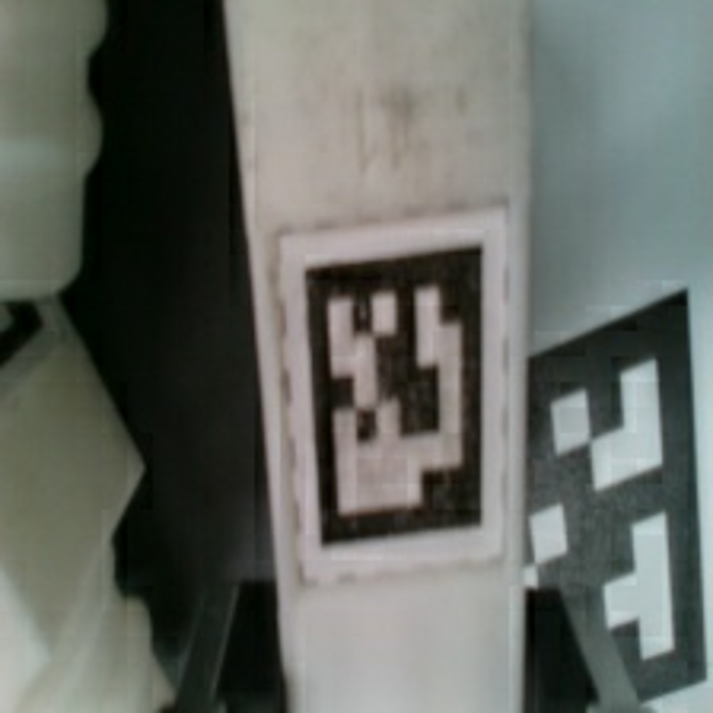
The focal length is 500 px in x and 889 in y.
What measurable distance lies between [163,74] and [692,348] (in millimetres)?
95

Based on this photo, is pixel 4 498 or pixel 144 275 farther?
pixel 144 275

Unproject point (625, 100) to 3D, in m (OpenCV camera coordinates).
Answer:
(0.043, -0.023, 0.081)

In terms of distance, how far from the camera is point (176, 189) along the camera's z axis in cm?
8.8

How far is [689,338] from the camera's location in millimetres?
88

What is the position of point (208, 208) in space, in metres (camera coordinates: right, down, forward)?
(-0.027, -0.014, 0.088)

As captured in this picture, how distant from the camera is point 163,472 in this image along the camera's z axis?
100mm

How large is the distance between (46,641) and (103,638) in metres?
0.014

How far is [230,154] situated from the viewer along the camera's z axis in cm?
8.6

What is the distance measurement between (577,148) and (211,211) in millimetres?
62

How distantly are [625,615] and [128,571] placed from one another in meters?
0.100

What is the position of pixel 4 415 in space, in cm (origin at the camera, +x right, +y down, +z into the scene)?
(-5.2, 0.5, 7.4)

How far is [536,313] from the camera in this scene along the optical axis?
0.291 feet

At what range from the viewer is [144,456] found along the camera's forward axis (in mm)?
99

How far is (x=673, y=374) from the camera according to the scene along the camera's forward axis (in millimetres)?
90

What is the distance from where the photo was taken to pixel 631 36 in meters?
0.080

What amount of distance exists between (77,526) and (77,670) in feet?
0.044

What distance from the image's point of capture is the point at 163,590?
4.13 inches

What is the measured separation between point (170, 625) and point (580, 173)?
3.70 inches
